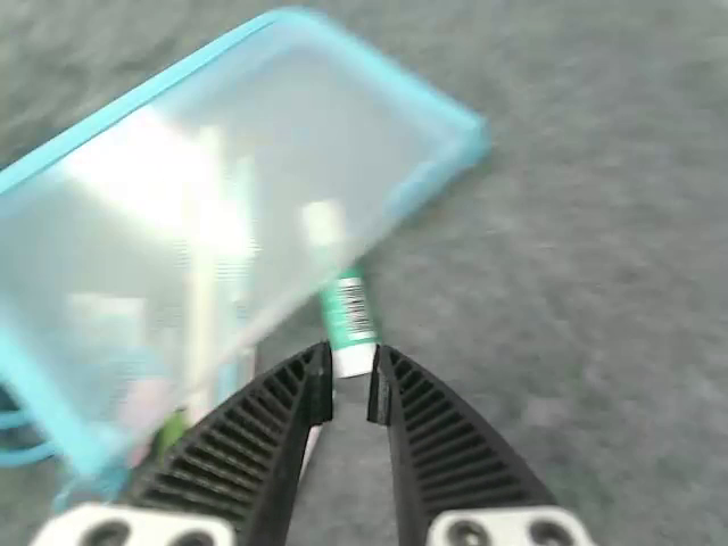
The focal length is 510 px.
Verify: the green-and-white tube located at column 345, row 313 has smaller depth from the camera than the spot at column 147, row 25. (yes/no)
yes
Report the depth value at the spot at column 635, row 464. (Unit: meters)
approximately 0.246 meters
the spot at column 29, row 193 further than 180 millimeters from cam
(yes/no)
yes
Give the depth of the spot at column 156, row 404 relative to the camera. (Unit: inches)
approximately 8.4 inches
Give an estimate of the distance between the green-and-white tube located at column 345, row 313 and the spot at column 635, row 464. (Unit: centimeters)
approximately 15.6 centimeters
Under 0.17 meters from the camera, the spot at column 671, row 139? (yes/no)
no
